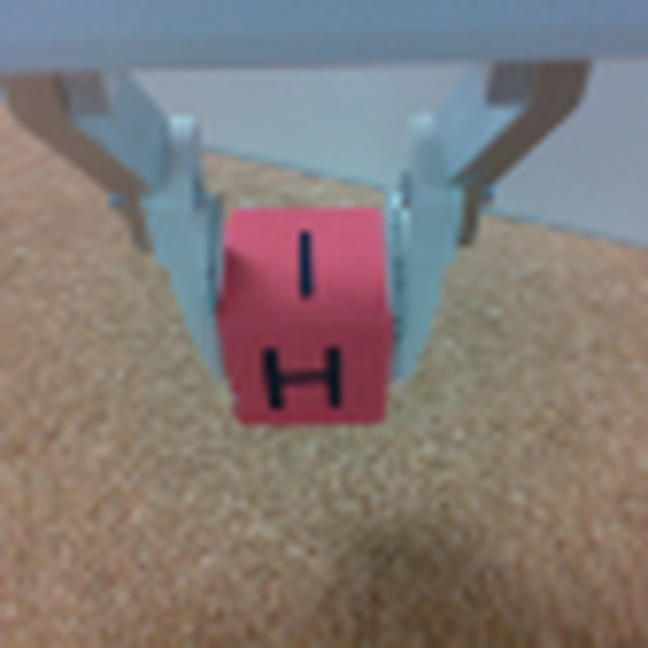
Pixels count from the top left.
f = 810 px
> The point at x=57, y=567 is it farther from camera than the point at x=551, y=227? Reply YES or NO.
NO
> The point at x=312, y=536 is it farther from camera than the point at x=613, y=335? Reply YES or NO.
NO
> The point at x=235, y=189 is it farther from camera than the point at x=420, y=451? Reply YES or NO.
YES
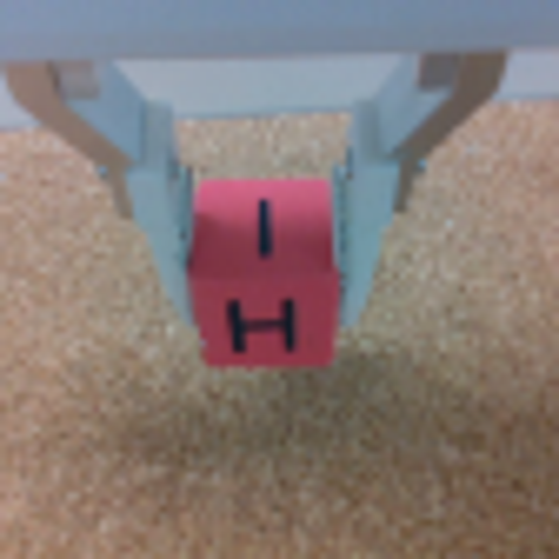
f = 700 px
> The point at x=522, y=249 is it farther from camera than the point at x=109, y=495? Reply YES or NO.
YES
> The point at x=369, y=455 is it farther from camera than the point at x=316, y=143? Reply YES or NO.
NO
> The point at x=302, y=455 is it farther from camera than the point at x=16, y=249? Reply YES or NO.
NO
